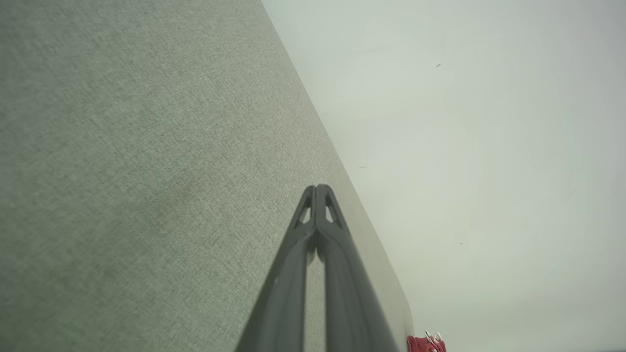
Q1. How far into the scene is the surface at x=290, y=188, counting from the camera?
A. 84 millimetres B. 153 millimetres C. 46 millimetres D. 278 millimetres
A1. D

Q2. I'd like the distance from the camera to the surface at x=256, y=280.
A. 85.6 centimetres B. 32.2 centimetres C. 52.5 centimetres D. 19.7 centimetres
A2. D

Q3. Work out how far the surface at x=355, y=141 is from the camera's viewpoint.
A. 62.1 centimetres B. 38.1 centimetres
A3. A

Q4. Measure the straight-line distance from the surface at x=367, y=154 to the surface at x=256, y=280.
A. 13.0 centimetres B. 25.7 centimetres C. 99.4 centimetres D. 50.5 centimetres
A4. D

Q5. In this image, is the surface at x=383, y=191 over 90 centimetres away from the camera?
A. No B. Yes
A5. A

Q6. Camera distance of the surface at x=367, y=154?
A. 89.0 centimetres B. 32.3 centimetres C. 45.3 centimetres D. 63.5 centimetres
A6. D

